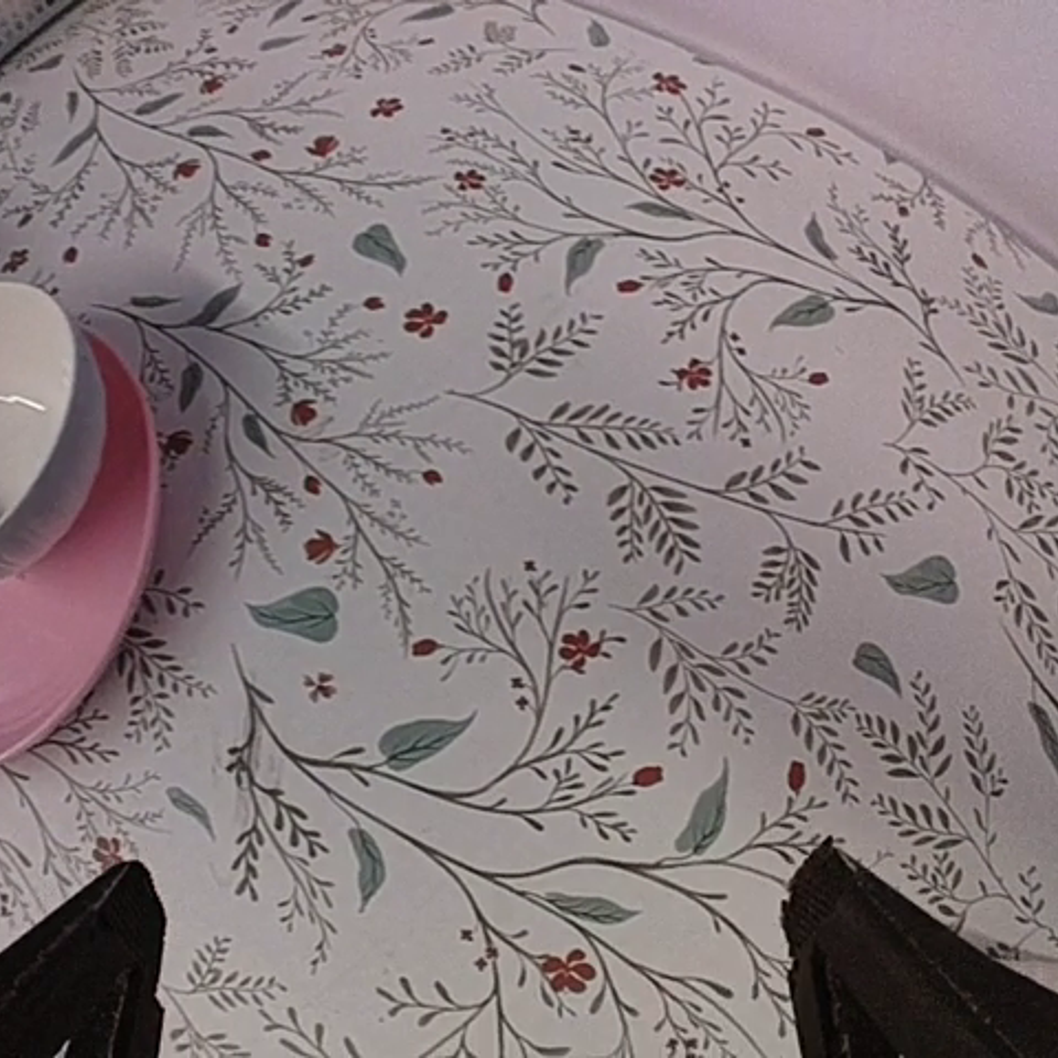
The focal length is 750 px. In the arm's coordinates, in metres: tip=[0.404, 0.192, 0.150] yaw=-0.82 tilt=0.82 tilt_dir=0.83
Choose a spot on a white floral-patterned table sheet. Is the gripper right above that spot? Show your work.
White floral-patterned table sheet: pixel (666, 505)
Spot straight below the gripper: (516, 850)
Gap right in the image ≈ 0.058 m
Gap up in the image ≈ 0.113 m
Image right, in the arm's axes = (cos(yaw), sin(yaw)) = (cos(-0.82), sin(-0.82)) = (0.682, -0.731)
Image up, in the arm's axes = (-sin(yaw), cos(yaw)) = (0.731, 0.682)
Move = gap right × image right + gap up × image up = 0.058 × (0.682, -0.731) + 0.113 × (0.731, 0.682) = (0.122, 0.035) m
Target = tip + move = (0.404, 0.192) + (0.122, 0.035) = (0.526, 0.227) m
Length of the move = √(0.122² + 0.035²) = 0.127 m
Lined up (within 0.02 m)? 0.127 ≥ 0.02, so no
